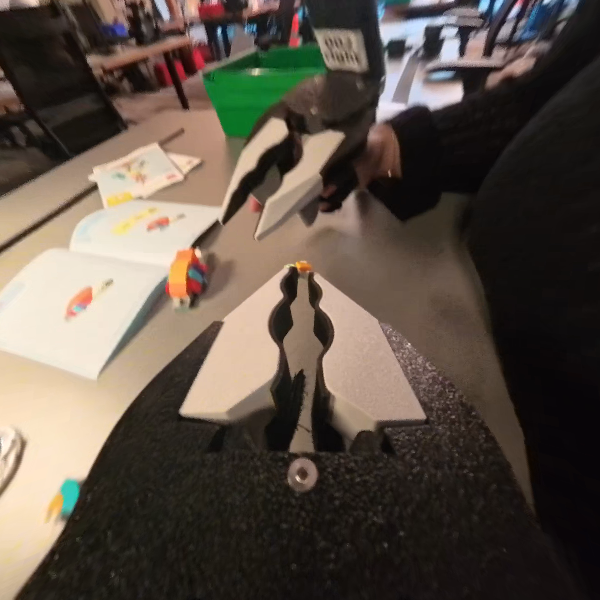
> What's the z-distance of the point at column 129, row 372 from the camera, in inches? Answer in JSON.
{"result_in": 8.2}
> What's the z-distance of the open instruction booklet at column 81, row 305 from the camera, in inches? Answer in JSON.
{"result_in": 9.7}
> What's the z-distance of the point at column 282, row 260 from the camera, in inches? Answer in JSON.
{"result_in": 10.8}
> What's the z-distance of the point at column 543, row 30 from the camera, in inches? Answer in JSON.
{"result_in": 129.7}
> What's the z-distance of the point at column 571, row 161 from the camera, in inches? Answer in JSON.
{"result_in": 5.4}
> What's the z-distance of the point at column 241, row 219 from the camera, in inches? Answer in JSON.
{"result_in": 13.0}
